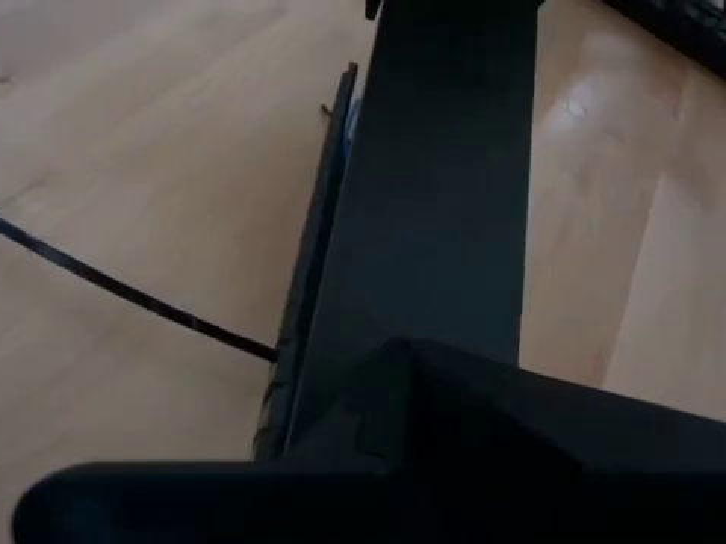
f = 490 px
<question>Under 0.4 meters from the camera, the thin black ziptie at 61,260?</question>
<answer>Yes</answer>
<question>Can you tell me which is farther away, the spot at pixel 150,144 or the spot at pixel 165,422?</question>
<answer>The spot at pixel 150,144</answer>
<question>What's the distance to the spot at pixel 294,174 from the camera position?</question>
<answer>Approx. 0.243 meters</answer>
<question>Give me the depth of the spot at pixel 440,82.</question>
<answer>Approx. 0.149 meters</answer>
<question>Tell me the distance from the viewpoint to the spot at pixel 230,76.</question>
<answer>Approx. 0.265 meters</answer>
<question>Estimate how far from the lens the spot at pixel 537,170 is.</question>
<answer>Approx. 0.297 meters</answer>
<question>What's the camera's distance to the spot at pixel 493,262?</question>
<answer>Approx. 0.131 meters</answer>
